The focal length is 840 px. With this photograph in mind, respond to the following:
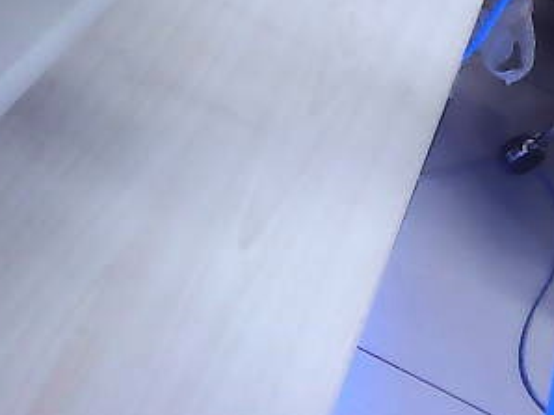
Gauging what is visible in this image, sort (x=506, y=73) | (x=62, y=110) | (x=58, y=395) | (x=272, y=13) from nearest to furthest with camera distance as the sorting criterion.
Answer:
(x=58, y=395), (x=62, y=110), (x=272, y=13), (x=506, y=73)

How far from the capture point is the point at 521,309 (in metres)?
1.249

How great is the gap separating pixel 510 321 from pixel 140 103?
39.15 inches

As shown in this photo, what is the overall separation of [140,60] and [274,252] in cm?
10.0

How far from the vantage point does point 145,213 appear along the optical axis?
0.327 metres

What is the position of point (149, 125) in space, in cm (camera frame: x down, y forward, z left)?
(-3.3, 34.4, 5.1)

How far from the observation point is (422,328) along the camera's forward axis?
1.192 metres

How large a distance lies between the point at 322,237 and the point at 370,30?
0.116 m

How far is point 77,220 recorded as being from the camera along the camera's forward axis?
31.8 cm

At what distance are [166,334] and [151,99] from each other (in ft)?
0.326

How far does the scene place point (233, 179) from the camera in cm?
34.4

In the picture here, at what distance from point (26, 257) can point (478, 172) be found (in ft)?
3.662

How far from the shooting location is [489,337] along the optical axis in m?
1.214

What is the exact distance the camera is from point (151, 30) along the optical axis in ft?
1.199

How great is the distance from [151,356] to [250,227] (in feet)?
0.209

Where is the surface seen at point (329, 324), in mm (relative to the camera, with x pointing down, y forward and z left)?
(45, 326, -20)

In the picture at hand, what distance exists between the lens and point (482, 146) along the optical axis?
1368 mm

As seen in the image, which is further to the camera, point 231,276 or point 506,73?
point 506,73

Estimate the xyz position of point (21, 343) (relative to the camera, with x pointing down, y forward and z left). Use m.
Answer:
(0.045, 0.294, 0.085)

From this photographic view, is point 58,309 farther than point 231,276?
No

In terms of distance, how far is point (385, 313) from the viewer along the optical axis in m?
1.188

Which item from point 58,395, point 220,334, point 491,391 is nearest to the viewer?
point 58,395

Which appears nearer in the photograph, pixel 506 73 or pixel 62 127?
pixel 62 127
